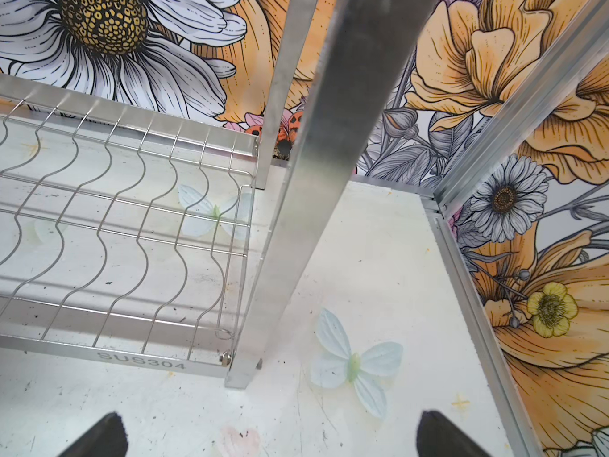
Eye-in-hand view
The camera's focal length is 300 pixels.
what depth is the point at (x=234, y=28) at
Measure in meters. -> It's roughly 0.388 meters from the lens.
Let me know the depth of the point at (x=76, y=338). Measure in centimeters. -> It's 24.9 centimeters away.
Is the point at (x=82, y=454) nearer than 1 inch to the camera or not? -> no
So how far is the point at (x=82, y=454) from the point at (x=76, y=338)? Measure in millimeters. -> Looks like 245 millimeters.
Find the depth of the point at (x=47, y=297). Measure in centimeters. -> 26.1 centimeters, roughly.
